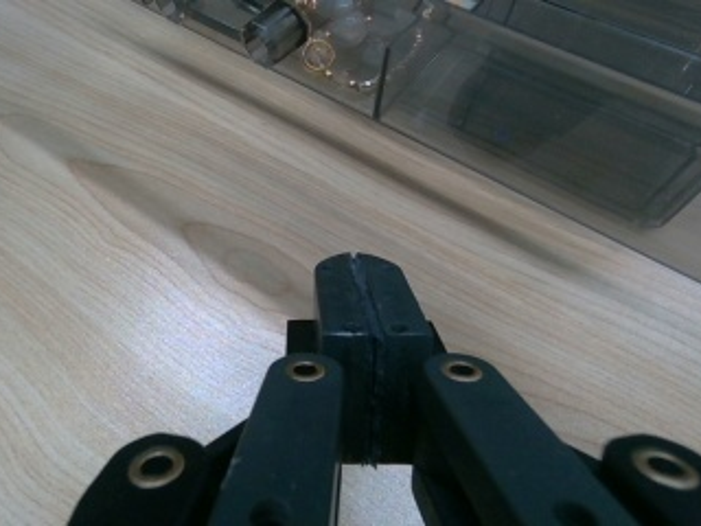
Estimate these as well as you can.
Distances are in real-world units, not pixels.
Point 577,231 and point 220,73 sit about 16.2 cm from each other.
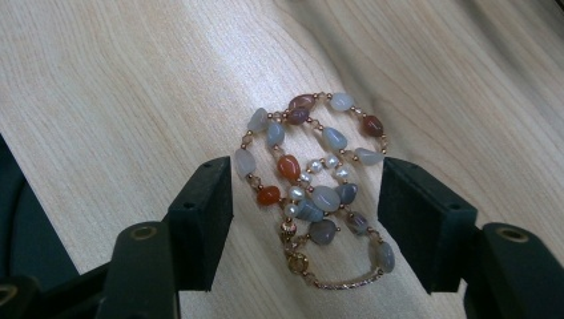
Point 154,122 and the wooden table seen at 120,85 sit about 2.1 cm from each other.
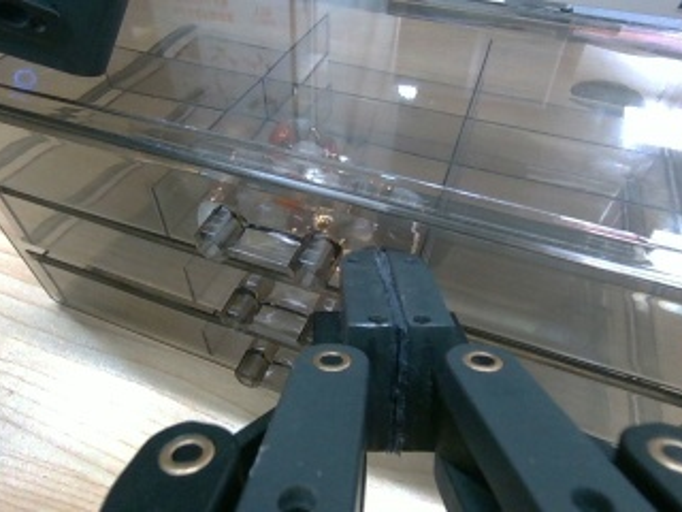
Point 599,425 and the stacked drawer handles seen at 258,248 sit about 9.2 cm from each other.
